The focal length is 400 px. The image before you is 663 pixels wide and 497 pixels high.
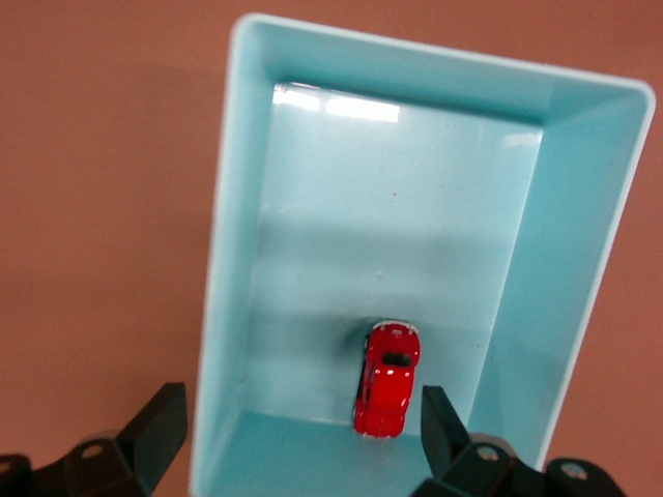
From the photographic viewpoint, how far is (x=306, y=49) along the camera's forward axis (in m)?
0.254

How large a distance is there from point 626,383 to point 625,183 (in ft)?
0.788

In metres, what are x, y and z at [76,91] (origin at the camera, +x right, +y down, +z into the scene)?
(-0.207, -0.127, 0.319)

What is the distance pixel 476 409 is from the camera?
367 mm

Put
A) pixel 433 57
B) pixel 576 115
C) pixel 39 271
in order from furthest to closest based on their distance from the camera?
pixel 39 271, pixel 576 115, pixel 433 57

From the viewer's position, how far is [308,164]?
1.082 ft

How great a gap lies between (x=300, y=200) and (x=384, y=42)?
144mm

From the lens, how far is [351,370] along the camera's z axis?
1.206ft

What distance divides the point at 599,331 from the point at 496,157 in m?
0.191

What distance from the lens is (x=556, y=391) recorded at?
265 mm

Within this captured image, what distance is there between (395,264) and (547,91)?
17.0cm

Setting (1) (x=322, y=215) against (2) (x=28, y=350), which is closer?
(1) (x=322, y=215)

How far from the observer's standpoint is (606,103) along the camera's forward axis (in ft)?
0.822

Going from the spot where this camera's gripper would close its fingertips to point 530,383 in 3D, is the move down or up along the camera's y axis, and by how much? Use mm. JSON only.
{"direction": "down", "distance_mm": 39}

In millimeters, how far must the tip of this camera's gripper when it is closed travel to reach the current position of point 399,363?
176

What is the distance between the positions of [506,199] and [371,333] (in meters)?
0.162

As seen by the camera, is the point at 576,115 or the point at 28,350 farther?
the point at 28,350

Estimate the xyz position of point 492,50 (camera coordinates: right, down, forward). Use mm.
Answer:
(126, -159, 316)

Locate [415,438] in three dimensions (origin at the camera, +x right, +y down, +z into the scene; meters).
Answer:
(0.076, 0.175, 0.370)

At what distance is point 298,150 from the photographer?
327mm

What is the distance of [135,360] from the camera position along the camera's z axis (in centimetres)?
36.7

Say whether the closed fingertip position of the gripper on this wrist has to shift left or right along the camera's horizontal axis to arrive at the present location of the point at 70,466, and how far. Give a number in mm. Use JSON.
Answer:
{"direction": "left", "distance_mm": 56}

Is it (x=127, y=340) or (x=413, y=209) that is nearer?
(x=413, y=209)

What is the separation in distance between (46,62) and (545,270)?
420 millimetres

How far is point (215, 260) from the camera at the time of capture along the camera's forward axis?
0.812 feet

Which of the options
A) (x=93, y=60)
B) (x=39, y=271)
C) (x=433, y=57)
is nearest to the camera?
(x=433, y=57)

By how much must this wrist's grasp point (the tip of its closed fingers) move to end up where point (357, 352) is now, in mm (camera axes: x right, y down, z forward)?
(32, 33, 201)
